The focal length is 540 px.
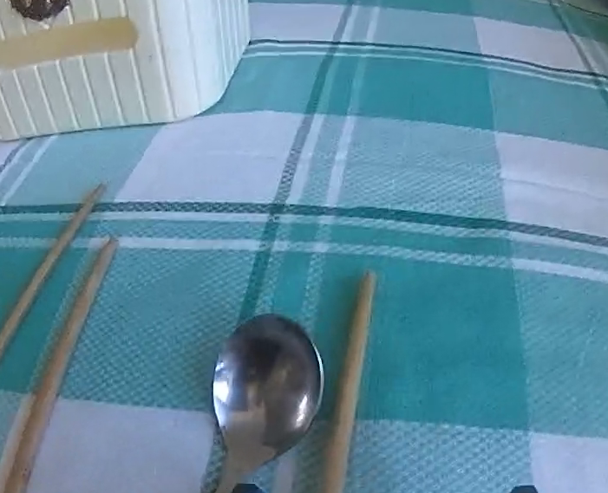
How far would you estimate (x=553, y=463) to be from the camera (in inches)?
5.63

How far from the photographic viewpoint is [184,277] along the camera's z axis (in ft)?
0.677

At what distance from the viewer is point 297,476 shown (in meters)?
0.148

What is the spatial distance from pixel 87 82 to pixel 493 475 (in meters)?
0.268

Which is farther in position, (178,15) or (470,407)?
(178,15)

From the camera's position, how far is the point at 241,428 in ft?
0.489

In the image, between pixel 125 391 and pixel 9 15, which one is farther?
pixel 9 15

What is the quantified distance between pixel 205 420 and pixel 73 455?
0.158 feet

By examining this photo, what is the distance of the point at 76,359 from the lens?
7.20 inches

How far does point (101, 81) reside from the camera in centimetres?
26.5

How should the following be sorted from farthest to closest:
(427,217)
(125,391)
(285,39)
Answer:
1. (285,39)
2. (427,217)
3. (125,391)

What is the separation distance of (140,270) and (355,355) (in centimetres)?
9.5

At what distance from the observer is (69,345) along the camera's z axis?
18.6cm

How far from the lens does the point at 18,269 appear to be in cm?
21.8

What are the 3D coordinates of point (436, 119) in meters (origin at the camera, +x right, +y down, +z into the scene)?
(0.069, -0.071, 0.277)

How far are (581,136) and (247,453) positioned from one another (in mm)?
245

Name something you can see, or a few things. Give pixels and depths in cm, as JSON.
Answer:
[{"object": "large spoon", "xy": [269, 381], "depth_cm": 14.9}, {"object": "cream utensil holder", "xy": [107, 6], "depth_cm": 23.2}]

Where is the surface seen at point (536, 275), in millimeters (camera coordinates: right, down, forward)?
(91, 10, 197)
